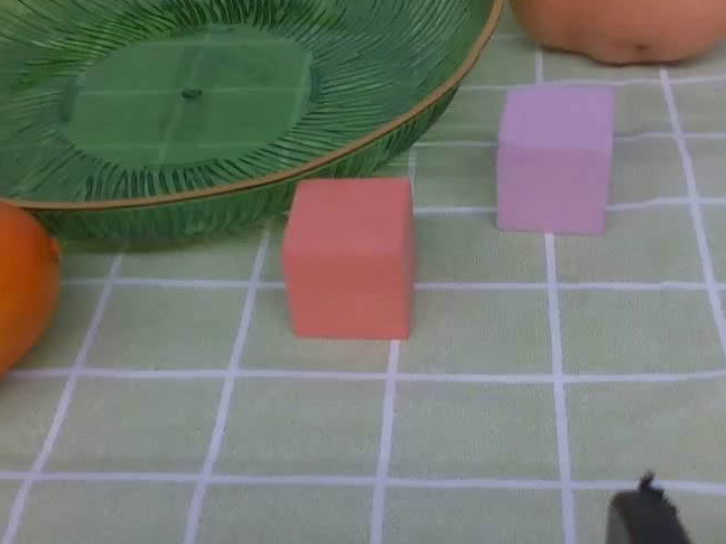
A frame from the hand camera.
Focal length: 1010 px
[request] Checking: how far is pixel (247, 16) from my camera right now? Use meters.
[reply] approx. 0.462 meters
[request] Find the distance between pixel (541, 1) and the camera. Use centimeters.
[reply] approx. 39.6 centimeters
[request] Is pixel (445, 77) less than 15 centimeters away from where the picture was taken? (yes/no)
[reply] no
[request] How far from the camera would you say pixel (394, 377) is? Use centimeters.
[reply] approx. 29.4 centimeters
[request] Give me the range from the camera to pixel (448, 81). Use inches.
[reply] approx. 13.1 inches
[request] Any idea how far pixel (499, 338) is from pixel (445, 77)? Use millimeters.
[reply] approx. 110 millimeters
